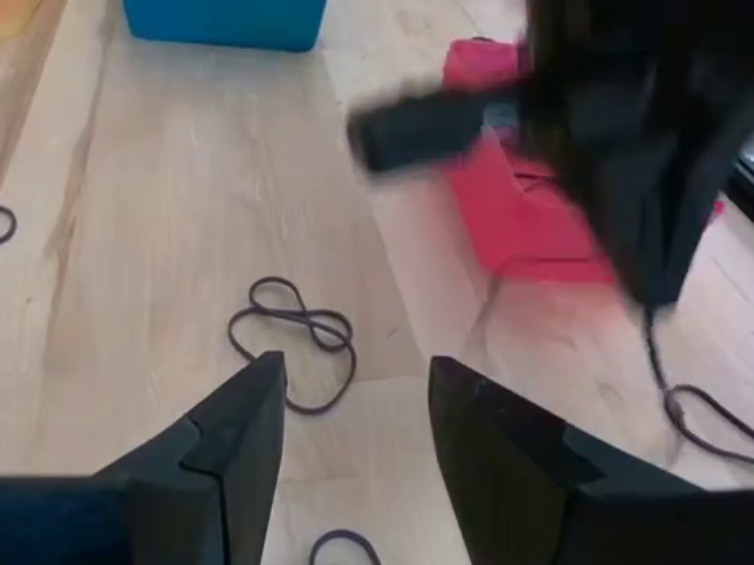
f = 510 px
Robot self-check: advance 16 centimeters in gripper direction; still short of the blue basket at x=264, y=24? Yes
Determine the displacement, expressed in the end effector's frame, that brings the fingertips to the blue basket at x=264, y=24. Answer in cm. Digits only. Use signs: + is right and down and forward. (-5.6, -11.5, 40.2)
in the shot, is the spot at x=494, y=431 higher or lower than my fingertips Lower
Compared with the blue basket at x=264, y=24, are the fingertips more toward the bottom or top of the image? Bottom
